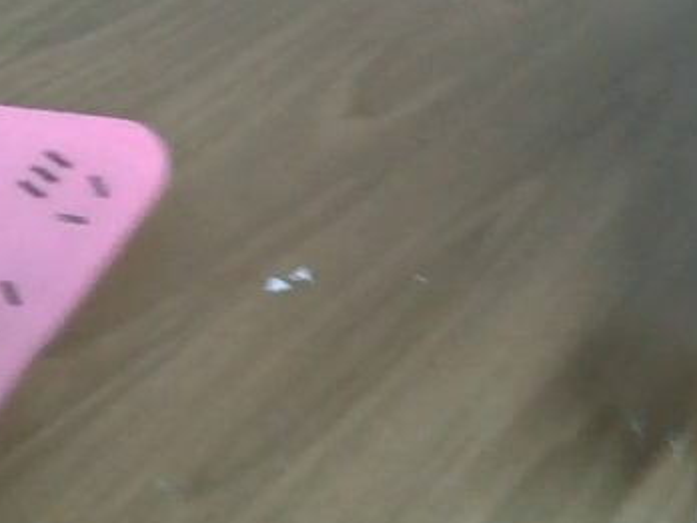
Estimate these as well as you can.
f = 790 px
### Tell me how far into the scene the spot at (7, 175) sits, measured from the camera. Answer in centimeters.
22.1 centimeters.

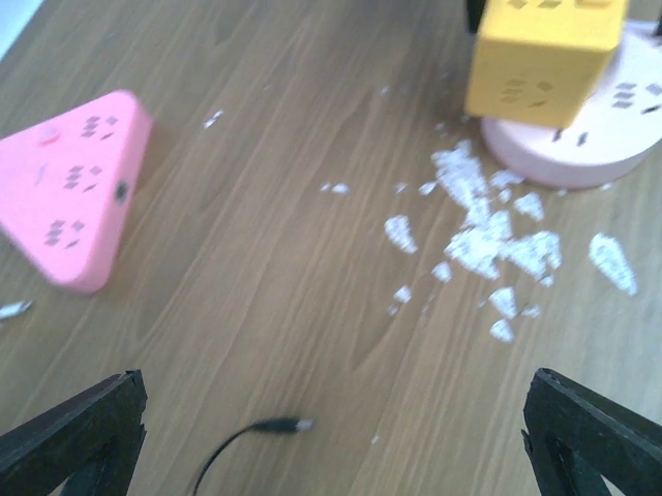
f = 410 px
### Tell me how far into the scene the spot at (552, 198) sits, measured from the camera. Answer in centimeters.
24.5 centimeters.

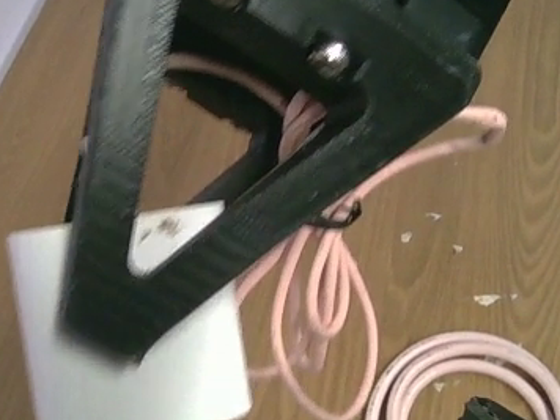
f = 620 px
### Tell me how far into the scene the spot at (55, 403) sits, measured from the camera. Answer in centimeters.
10.6 centimeters.

